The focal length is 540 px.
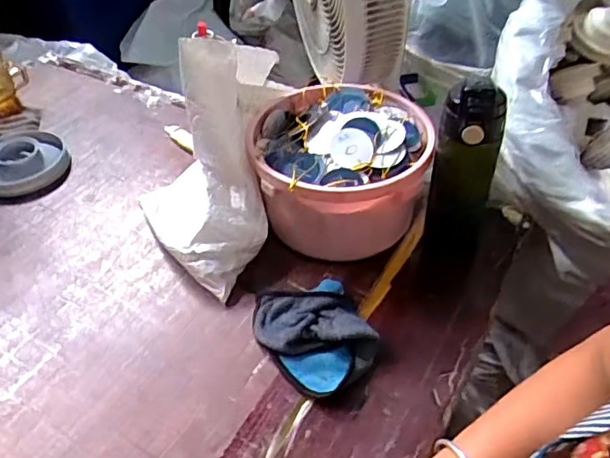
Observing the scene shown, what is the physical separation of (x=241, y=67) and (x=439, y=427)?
45.7cm

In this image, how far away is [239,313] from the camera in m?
0.630

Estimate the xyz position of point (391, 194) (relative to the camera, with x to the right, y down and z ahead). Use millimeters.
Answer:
(96, -38, 597)

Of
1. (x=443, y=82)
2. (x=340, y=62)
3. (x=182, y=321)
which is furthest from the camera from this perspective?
(x=443, y=82)

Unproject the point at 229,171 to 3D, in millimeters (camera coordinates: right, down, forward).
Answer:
(-89, -68, 635)

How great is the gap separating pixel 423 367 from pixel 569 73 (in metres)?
0.462

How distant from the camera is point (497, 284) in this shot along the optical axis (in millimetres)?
662

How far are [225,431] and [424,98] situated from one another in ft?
2.410

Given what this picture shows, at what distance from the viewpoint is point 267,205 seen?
25.92 inches

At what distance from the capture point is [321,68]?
882mm

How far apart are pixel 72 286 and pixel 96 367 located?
13.0cm

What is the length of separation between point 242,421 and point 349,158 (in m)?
0.309

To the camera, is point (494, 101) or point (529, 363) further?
point (529, 363)

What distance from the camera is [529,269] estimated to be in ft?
2.619

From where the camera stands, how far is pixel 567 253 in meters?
0.702

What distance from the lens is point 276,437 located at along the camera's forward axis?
1.700 feet

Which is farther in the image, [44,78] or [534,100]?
[44,78]

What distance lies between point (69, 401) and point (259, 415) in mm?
197

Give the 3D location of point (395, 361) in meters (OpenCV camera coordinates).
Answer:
(0.096, 0.142, 0.580)

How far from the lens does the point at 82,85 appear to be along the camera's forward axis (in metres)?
1.019

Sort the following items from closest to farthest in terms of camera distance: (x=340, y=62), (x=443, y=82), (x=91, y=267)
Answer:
(x=91, y=267) < (x=340, y=62) < (x=443, y=82)

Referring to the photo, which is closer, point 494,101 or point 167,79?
point 494,101

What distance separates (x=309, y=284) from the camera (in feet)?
2.159
